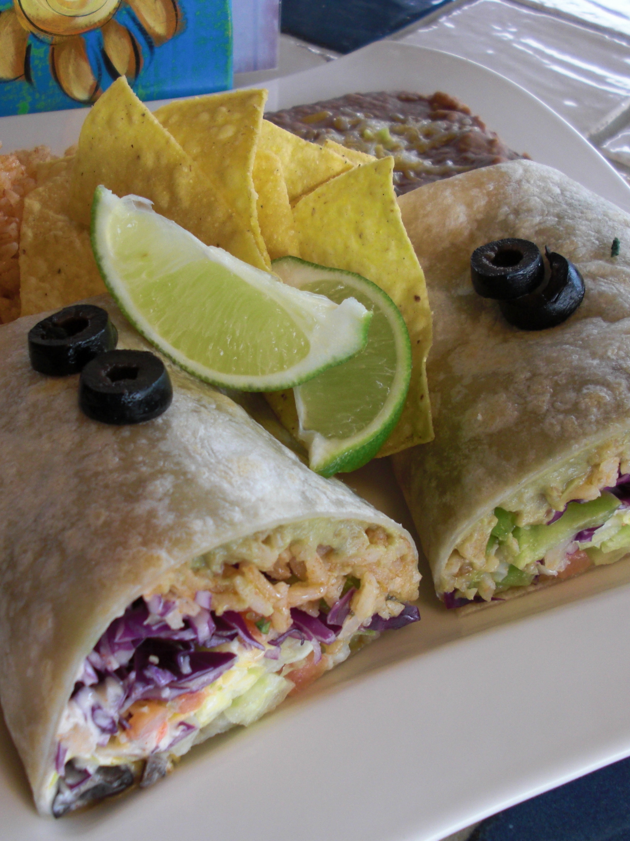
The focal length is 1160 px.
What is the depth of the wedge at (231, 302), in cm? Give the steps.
Edge pixels: (92, 212), (365, 344)
Physical size ≈ 6.5 cm
Size in pixels = sqrt((365 - 92)^2 + (344 - 212)^2) = 303 px
Distance from the camera = focal length * physical size / size in pixels = 1160 * 6.5 / 303 = 24.9 cm
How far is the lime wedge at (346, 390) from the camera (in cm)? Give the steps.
Edge pixels: (337, 268), (328, 476)
Physical size ≈ 4.9 cm
Size in pixels = sqrt((337 - 328)^2 + (476 - 268)^2) = 208 px
Distance from the camera = focal length * physical size / size in pixels = 1160 * 4.9 / 208 = 27.3 cm
